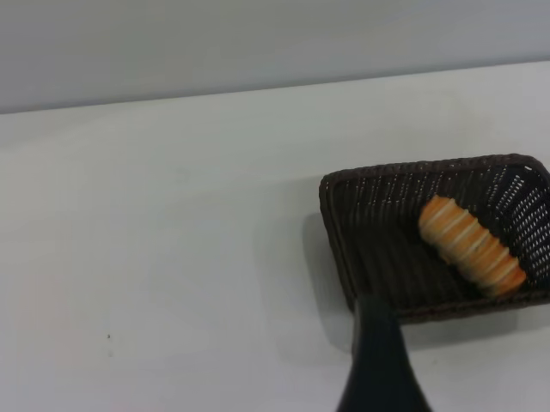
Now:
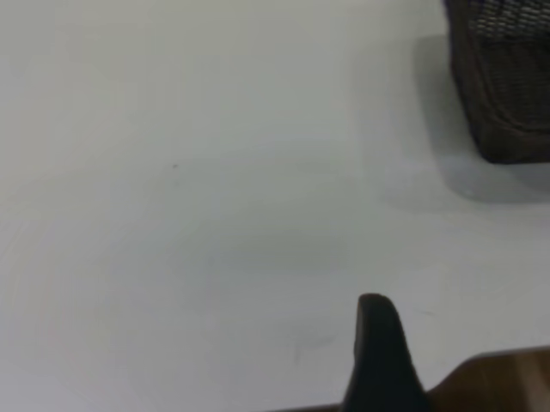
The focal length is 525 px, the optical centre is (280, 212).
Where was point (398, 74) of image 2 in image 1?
[291, 244]
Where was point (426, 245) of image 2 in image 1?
[315, 395]
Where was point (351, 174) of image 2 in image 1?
[256, 335]
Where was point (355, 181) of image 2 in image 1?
[260, 341]
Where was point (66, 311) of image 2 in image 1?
out of view
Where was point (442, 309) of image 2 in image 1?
out of view
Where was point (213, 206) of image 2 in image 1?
[143, 370]
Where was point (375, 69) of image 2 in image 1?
[273, 241]
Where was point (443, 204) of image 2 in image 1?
[327, 359]
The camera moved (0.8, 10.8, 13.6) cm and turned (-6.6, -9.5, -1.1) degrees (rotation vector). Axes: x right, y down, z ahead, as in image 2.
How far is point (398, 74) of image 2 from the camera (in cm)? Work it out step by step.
Match in image 1: (291, 244)
Lens distortion: small
Corrected for the turn = (291, 244) rotated by (6.6, 9.5, 1.1) degrees = (379, 184)
Parallax in y = 184 - 74 = 110 px
Pixels from centre = 184 - 212 = -28 px
Depth = (focal length * move down - pixels from centre * move ahead) / parallax = (525 * 10.8 - (-28) * 13.6) / 110 = (5670 - (-380.8)) / 110 = 6050.8 / 110 = 55.0 cm
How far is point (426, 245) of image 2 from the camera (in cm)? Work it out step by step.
Match in image 1: (315, 395)
Lens distortion: small
Corrected for the turn = (315, 395) rotated by (6.6, 9.5, 1.1) degrees = (399, 334)
Parallax in y = 334 - 245 = 89 px
Pixels from centre = 334 - 212 = 122 px
Depth = (focal length * move down - pixels from centre * move ahead) / parallax = (525 * 10.8 - 122 * 13.6) / 89 = (5670 - 1659.2) / 89 = 4010.8 / 89 = 45.1 cm
